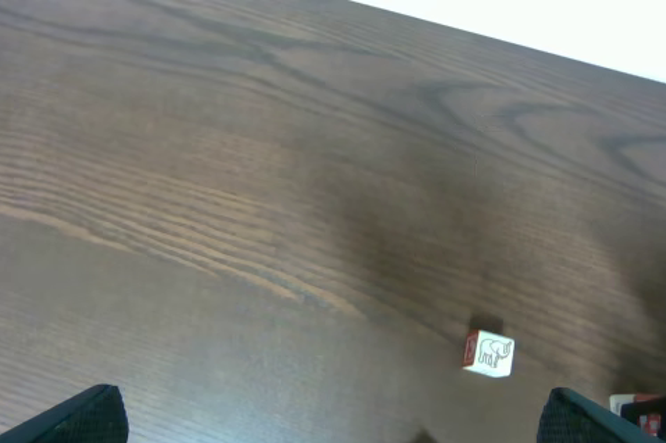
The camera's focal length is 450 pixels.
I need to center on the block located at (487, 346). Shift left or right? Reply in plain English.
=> With the gripper as reference, the block located at (487, 346) sits to the right.
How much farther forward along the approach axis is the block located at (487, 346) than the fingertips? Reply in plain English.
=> Projected onto the approach axis, the distance from the fingertips to the block located at (487, 346) comes to 22.3 cm.
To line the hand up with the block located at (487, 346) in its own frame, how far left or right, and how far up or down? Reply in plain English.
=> The alignment correction needed for the block located at (487, 346) in the gripper's frame is 12.9 cm to the right and 15.8 cm down.
